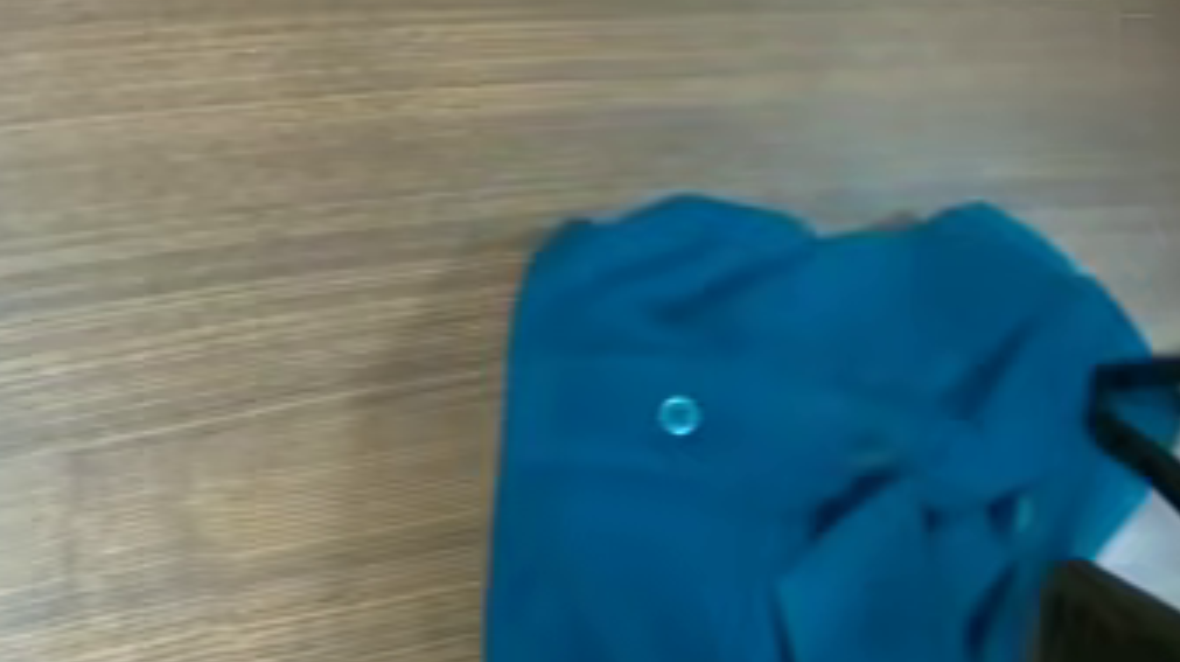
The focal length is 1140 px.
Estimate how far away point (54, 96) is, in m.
0.39
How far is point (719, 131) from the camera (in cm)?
46.3
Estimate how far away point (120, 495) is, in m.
0.36
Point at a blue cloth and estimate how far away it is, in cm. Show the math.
Location: (803, 488)
Edges: (498, 481), (1108, 536)
Apparent size = √((1108 - 498)² + (536 - 481)²) = 612 px
True size ≈ 20.5 cm
Depth = focal length · true size / apparent size = 1140 · 20.5 / 612 = 38.2 cm
